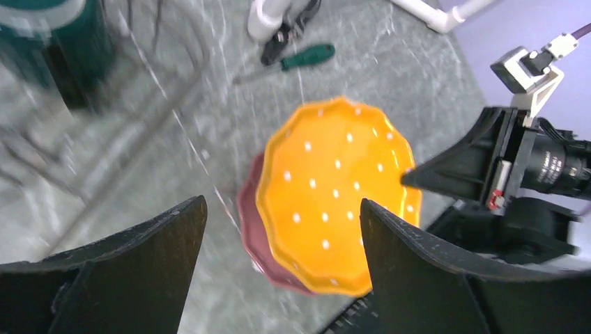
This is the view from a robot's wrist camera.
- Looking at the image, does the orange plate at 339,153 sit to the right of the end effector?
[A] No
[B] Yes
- [B] Yes
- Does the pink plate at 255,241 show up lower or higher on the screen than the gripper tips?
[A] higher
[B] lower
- [B] lower
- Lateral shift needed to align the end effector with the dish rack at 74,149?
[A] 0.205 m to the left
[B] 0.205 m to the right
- [A] 0.205 m to the left
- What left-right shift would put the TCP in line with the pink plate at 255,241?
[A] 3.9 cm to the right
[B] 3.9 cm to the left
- [B] 3.9 cm to the left
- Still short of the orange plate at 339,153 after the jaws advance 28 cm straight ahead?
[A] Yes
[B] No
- [B] No
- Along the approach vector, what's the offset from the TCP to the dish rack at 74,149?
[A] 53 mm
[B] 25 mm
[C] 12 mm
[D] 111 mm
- [D] 111 mm
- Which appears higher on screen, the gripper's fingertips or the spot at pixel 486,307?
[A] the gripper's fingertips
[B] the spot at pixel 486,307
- [A] the gripper's fingertips
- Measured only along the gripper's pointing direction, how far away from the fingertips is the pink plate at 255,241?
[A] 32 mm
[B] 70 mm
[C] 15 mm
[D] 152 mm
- [B] 70 mm
